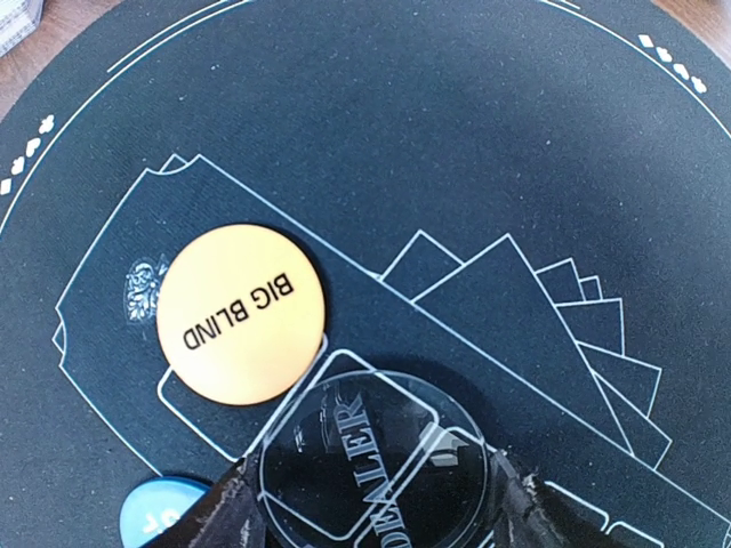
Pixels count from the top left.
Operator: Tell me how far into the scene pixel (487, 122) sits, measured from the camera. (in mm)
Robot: Approx. 113 millimeters
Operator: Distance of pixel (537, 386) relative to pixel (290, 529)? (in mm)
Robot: Approx. 80 millimeters
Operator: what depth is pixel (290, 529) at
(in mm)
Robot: Approx. 90 millimeters
